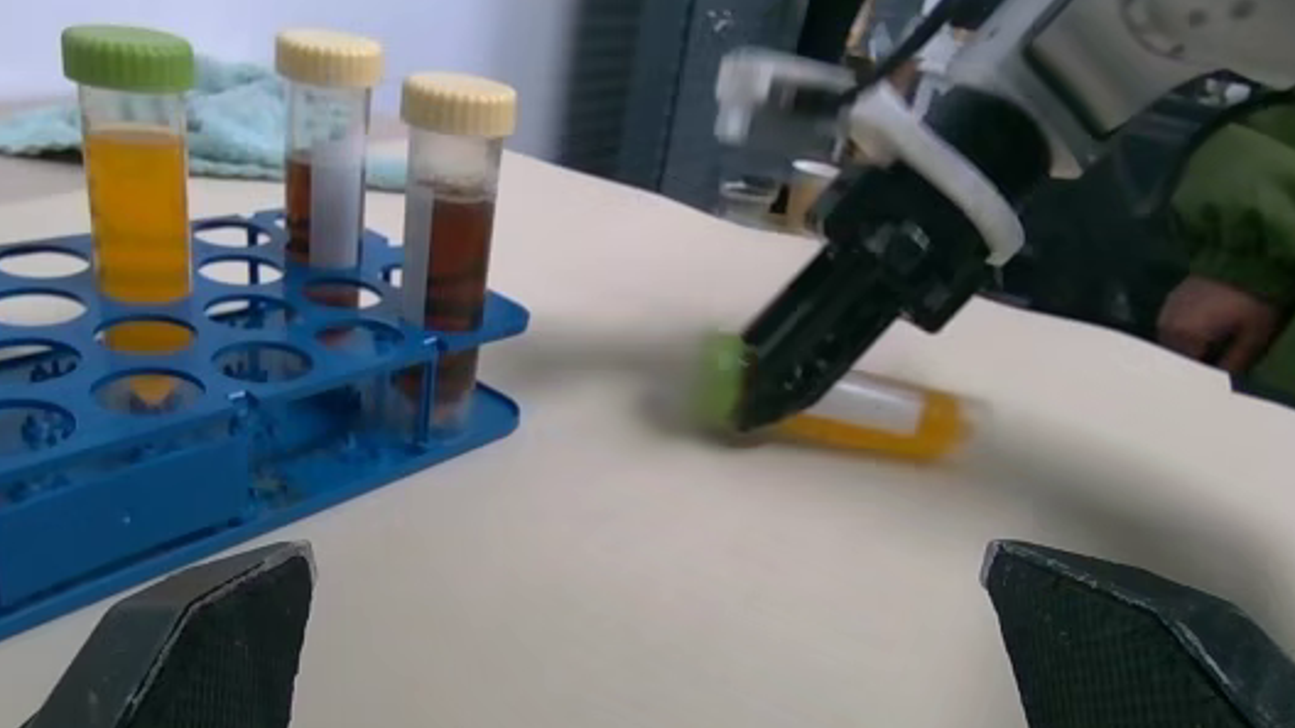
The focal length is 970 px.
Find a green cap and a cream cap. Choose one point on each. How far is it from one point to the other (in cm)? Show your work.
Green cap: at (106, 57), depth ~ 25.6 cm
Cream cap: at (467, 106), depth ~ 27.6 cm
Gap in the image plane ~ 9.5 cm
Depth gap = 27.6 - 25.6 = 2.0 cm
Distance = sqrt(gap in the image plane**2 + depth gap**2) = sqrt(9.5**2 + 2.0**2) = 9.7 cm
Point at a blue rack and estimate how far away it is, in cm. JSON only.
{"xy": [67, 469], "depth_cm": 22.9}
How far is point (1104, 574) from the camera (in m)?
0.084
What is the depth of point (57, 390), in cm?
24.4
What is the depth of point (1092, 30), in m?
0.306
